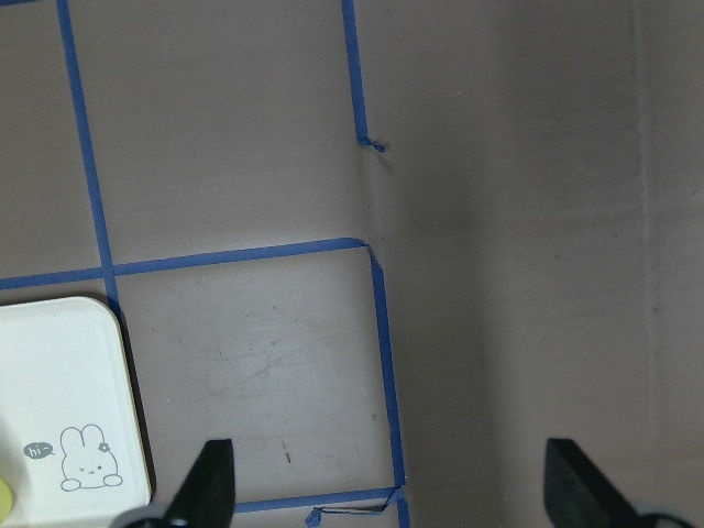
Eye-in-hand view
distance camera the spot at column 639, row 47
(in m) The spot at column 639, row 47 is at a depth of 0.429 m.
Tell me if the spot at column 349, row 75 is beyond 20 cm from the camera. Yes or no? yes
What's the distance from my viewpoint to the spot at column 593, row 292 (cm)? The camera sees the spot at column 593, row 292 at a depth of 45.5 cm.
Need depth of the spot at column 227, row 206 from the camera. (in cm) The distance between the lens and the spot at column 227, row 206 is 45.0 cm.
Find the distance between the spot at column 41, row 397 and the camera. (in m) The camera is separated from the spot at column 41, row 397 by 0.470 m.
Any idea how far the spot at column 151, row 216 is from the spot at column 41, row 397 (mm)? A straight line from the spot at column 151, row 216 to the spot at column 41, row 397 would be 200 mm long.
